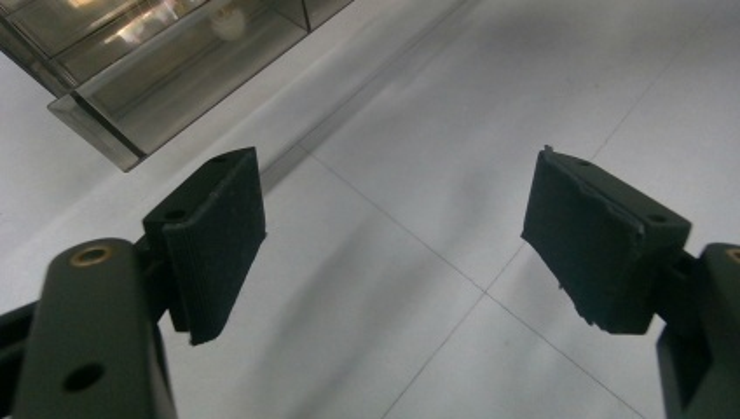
Calculate the distance from point (x=379, y=236) to point (x=241, y=297).
[A] 9.3cm
[B] 1.6cm
[C] 5.1cm
[D] 2.8cm
C
nearer the camera? point (x=11, y=238) or point (x=241, y=297)
[A] point (x=11, y=238)
[B] point (x=241, y=297)
B
What is the distance between the camera and point (x=376, y=334)?
[A] 11.8cm
[B] 30.5cm
[C] 7.4cm
[D] 19.0cm
A
dist point (x=440, y=329) to point (x=116, y=102)?
[A] 5.5cm
[B] 2.7cm
[C] 23.1cm
[D] 11.3cm
D
What's the depth of point (x=379, y=236) in this frame?
[A] 45.5cm
[B] 24.6cm
[C] 13.3cm
C
Can you tell how far point (x=440, y=329) is from the camera?
[A] 11.7cm
[B] 16.8cm
A
dist point (x=456, y=231) to point (x=376, y=334)?
[A] 4.4cm
[B] 2.6cm
A
How far is point (x=116, y=102) from where the picture was taken?
[A] 4.7cm
[B] 10.1cm
[C] 21.6cm
B
